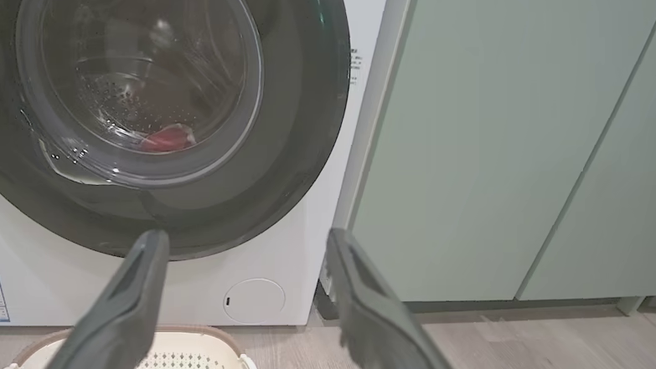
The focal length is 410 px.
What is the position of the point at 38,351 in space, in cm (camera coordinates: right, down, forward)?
(-37.7, 22.2, 48.0)

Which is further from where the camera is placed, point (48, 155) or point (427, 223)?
point (427, 223)

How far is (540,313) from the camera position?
3.553 ft

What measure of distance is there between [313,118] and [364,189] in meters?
0.197

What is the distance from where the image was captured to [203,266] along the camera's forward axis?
2.217 ft

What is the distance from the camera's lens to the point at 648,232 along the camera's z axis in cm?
97.4

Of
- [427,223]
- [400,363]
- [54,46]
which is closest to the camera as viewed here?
[400,363]

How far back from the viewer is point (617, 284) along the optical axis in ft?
3.398

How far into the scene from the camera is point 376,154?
671mm

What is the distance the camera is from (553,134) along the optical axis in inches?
29.97

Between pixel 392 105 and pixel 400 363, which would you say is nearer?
pixel 400 363

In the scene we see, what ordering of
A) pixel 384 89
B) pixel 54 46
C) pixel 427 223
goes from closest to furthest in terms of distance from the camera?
pixel 54 46 < pixel 384 89 < pixel 427 223

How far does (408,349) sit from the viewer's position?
0.072 m

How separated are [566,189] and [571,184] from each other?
0.48 inches

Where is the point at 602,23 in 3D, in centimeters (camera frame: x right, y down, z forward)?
(41.3, -24.6, 68.7)

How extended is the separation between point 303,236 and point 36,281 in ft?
1.478

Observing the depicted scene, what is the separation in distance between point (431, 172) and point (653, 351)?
0.776m

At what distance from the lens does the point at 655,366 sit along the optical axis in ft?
3.244

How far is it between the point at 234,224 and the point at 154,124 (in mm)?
184

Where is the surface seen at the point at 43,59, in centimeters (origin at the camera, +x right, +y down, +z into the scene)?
(-36.6, -16.4, 48.3)

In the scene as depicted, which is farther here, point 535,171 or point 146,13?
point 535,171

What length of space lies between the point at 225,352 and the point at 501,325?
0.695 meters

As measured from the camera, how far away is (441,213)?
2.528ft
